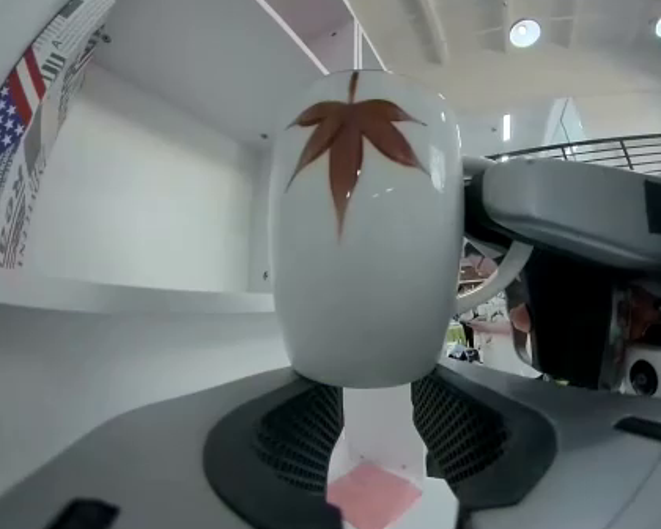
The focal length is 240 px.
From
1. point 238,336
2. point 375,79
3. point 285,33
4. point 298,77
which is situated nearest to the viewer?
point 375,79

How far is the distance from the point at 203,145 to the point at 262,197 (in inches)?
5.78

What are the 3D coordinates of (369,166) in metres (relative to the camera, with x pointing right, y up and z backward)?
(0.010, 0.028, -0.063)

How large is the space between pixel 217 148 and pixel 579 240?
51.7cm

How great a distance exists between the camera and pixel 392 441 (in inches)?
21.53

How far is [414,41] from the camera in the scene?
3.144 m

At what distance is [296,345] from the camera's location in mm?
84

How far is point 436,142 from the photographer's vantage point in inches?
2.47

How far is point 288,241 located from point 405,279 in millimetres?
38

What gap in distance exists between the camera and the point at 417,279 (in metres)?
0.067

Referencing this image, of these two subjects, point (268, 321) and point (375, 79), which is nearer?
point (375, 79)

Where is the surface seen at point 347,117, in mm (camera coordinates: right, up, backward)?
(4, 44, -63)

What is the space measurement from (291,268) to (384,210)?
3.4cm

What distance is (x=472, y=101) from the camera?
3.915 meters

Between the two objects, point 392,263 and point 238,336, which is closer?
point 392,263

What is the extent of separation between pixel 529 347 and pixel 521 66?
5825mm

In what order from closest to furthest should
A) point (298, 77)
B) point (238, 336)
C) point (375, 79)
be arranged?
point (375, 79)
point (298, 77)
point (238, 336)

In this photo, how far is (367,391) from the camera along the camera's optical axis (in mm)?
603

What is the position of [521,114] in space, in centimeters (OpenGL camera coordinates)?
(444.3, 360.8, -386.7)

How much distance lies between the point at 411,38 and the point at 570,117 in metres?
3.916

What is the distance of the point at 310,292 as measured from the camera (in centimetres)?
7.4

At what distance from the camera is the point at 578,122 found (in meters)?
2.830

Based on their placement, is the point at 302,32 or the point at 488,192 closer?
the point at 488,192
